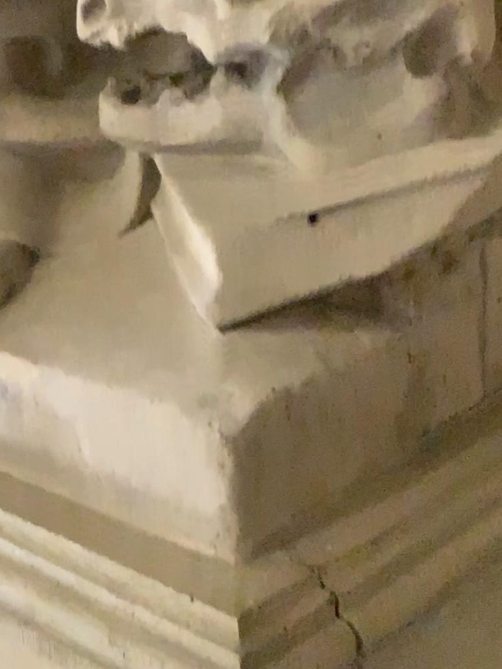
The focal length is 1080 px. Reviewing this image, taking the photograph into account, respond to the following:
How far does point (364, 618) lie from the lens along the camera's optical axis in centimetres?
93

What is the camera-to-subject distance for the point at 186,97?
1092 mm

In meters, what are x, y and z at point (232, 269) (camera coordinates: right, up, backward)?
(-0.02, 0.06, -0.96)

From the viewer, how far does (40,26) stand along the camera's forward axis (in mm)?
1180

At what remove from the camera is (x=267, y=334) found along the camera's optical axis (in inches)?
38.8

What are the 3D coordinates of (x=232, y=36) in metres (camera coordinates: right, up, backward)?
(-0.02, 0.27, -0.96)

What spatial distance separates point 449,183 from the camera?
99 cm

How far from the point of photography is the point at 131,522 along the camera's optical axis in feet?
3.28

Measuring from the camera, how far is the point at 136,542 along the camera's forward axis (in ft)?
3.17

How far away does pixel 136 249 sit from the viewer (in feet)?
3.78

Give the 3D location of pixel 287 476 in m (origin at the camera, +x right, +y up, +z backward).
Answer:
(0.03, -0.12, -0.96)

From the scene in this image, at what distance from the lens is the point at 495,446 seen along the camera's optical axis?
3.70ft
